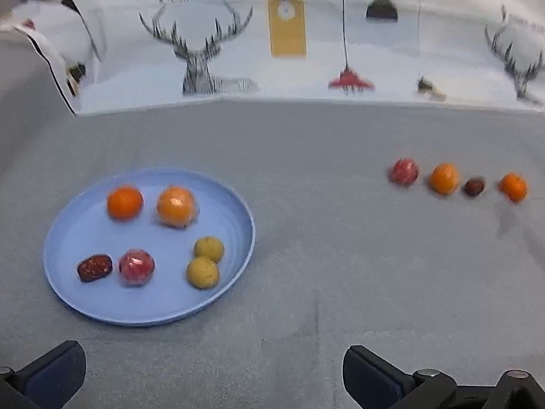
Q: Which side of the wrinkled red date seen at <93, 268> would you tap to send it away from the middle of the picture, left or right?
A: right
Q: In an upside-down mirrored copy of this picture, flipped only top to bottom, which half holds the wrinkled red date: left or right?
A: left
Q: Which thirds line could the plate seen at <81, 231> reach without crossing the centre of the frame: left or right?
A: left
